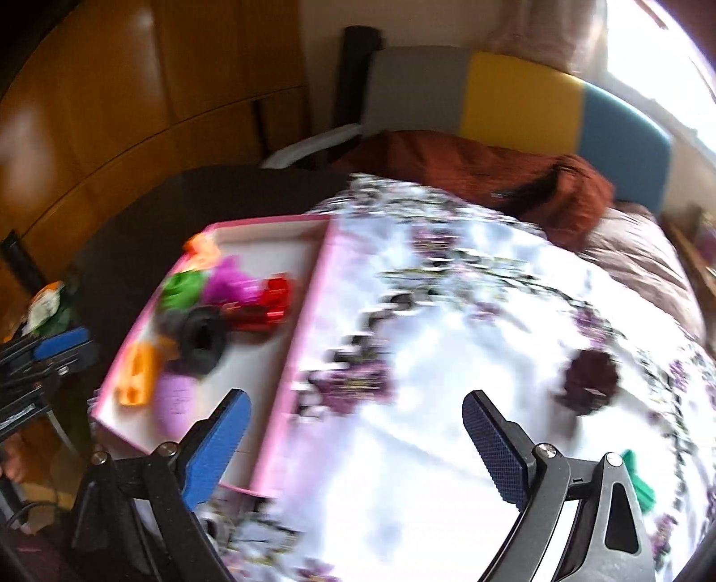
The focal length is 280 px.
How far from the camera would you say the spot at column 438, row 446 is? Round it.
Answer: 18 cm
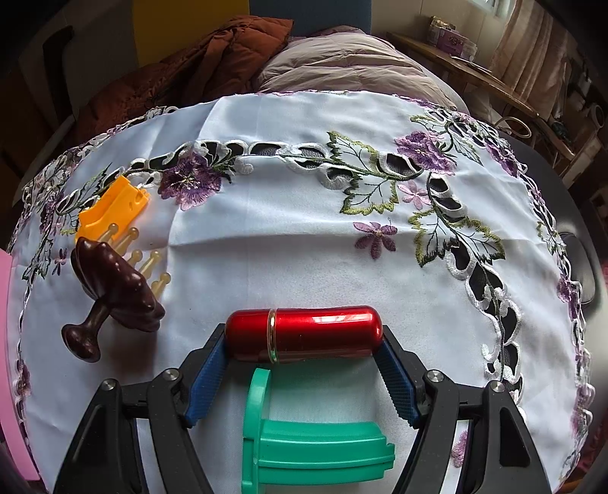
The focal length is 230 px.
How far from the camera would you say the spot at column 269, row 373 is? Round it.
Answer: 9 cm
